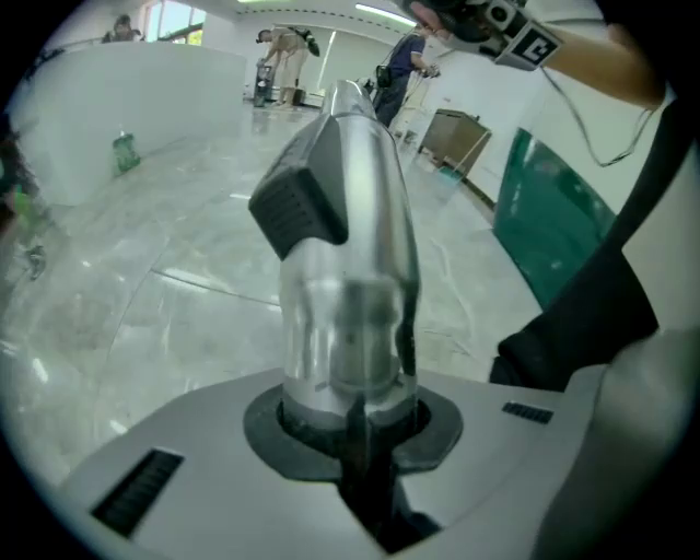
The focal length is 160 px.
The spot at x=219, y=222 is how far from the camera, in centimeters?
28.4 centimeters
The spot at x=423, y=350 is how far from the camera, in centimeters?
25.5 centimeters
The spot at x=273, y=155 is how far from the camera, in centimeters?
54.2 centimeters
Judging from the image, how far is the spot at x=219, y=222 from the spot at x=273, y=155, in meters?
0.454 meters
